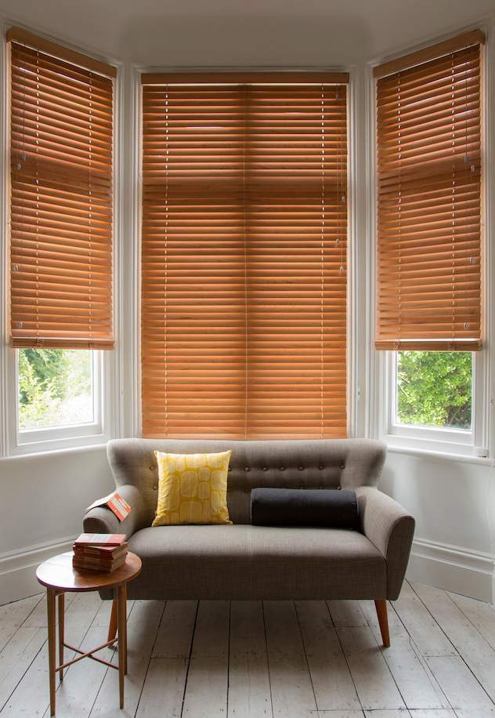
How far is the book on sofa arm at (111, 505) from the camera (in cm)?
252.7
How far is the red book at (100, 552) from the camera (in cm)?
211.1
